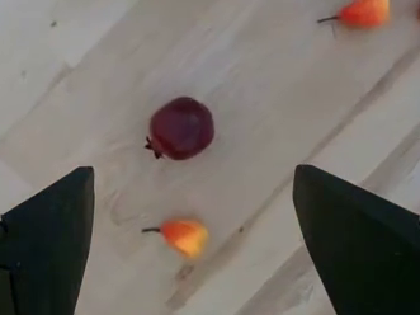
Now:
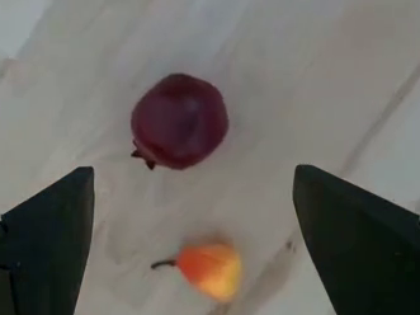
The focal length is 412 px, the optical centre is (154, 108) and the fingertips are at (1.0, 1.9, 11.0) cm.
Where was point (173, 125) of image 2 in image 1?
[178, 129]
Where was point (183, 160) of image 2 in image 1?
[180, 154]
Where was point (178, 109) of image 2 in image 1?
[183, 119]
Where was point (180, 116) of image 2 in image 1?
[184, 124]
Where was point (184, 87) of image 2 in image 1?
[190, 105]
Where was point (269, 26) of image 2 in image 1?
[251, 75]
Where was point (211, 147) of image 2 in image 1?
[200, 149]
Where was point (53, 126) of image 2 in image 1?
[91, 121]
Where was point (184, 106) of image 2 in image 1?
[188, 118]
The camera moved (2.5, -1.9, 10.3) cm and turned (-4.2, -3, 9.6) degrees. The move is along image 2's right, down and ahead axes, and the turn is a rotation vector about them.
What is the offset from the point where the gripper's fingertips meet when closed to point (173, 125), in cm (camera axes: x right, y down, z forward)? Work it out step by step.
Match in image 1: (178, 129)
Lens distortion: small
With the camera's turn undone = (178, 129) rotated by (4.2, 3, -9.6) degrees = (200, 93)
Disparity in y = 93 - 125 = -32 px
Pixels from centre = 93 - 108 = -15 px
Depth = (focal length * move down - pixels from centre * move ahead) / disparity = (412 * (-1.9) - (-15) * 10.3) / (-32) = (-782.8 - (-154.5)) / (-32) = -628.3 / (-32) = 19.6 cm
Right of the camera = (x - centre x) * depth / focal length = (173 - 154) * 19.6 / 412 = 0.9 cm
Down from the camera = (y - centre y) * depth / focal length = (125 - 108) * 19.6 / 412 = 0.8 cm
From the fingertips = (right, down, depth) - fingertips = (0.9, 0.8, 19.6) - (1.0, 1.9, 11.0) = (-0.1, -1.1, 8.6) cm
Is that point where the fingertips would close? no
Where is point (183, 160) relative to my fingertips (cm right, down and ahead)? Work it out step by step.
Match in image 1: (180, 154)
Lens distortion: small
With the camera's turn undone = (180, 154) rotated by (4.2, 3, -9.6) degrees = (206, 117)
Disparity in y = 117 - 160 = -43 px
Pixels from centre = 117 - 108 = 9 px
Depth = (focal length * move down - pixels from centre * move ahead) / disparity = (412 * (-1.9) - 9 * 10.3) / (-43) = (-782.8 - 92.7) / (-43) = -875.5 / (-43) = 20.4 cm
Right of the camera = (x - centre x) * depth / focal length = (183 - 154) * 20.4 / 412 = 1.4 cm
Down from the camera = (y - centre y) * depth / focal length = (160 - 108) * 20.4 / 412 = 2.6 cm
From the fingertips = (right, down, depth) - fingertips = (1.4, 2.6, 20.4) - (1.0, 1.9, 11.0) = (0.4, 0.7, 9.4) cm
Is that point where the fingertips would close? no
